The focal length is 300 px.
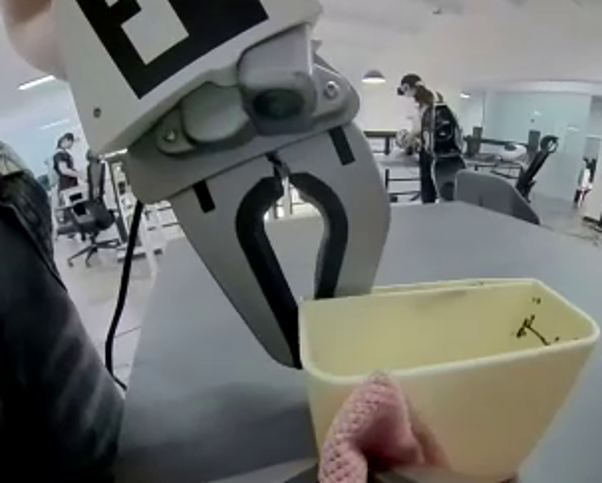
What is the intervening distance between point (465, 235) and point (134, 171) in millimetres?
573

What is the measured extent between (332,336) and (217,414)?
0.409 ft

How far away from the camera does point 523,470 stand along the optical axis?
10.9cm

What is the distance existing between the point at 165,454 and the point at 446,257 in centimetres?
44.0

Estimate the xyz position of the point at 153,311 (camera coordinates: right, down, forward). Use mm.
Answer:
(-184, 79, 352)

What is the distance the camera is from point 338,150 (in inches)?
4.93

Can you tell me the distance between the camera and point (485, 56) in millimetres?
4621

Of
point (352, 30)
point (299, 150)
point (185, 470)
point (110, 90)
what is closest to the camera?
point (110, 90)

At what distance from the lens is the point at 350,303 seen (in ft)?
0.419

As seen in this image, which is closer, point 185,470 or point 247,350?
point 185,470

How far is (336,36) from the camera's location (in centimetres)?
520.9

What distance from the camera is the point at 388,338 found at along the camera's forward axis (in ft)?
0.426

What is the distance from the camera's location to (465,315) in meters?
0.130

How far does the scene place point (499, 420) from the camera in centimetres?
9.1

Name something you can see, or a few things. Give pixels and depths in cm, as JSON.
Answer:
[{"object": "pink cloth", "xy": [344, 480], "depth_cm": 6.6}]

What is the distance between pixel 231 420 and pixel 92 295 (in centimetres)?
290.3

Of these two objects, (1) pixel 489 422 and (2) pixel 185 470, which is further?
(2) pixel 185 470

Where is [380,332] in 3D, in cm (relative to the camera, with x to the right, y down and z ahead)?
(3.6, 4.2, 12.9)
